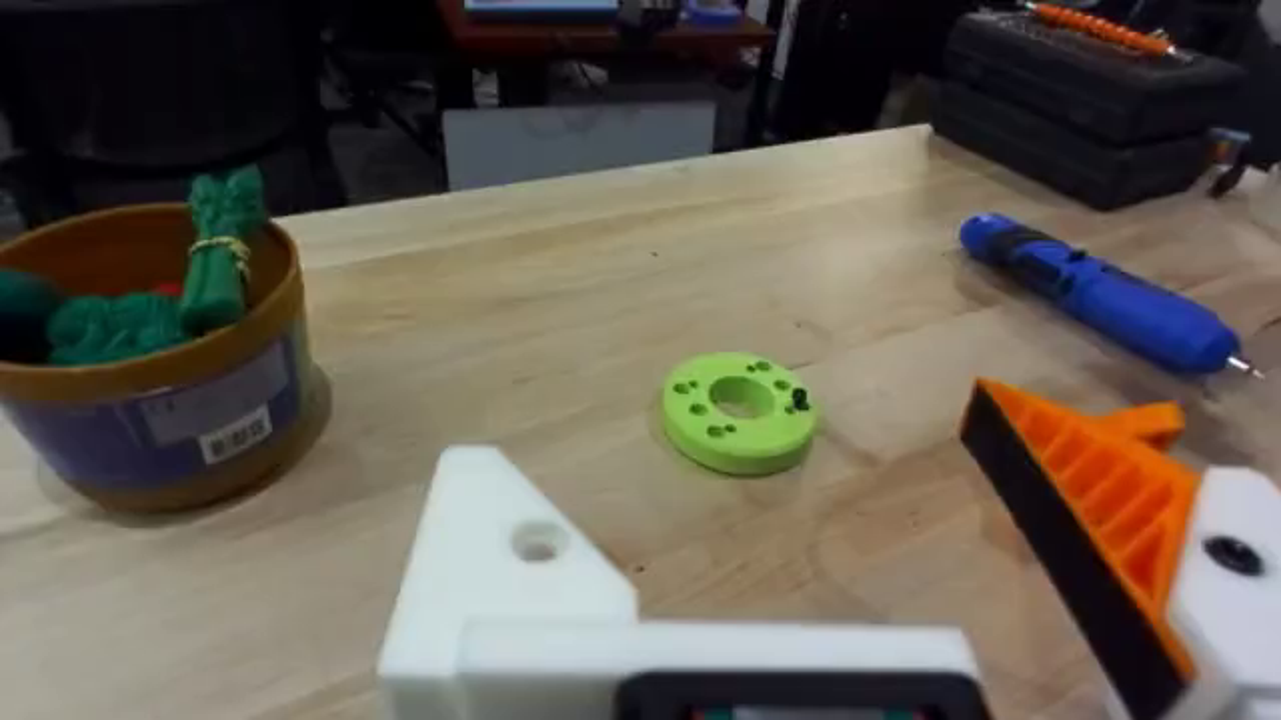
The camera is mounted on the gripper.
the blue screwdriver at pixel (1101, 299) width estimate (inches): 1.8
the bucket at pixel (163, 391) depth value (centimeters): 29.8
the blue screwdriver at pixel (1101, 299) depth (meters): 0.519
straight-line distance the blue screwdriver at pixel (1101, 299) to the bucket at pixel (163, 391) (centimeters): 57.3
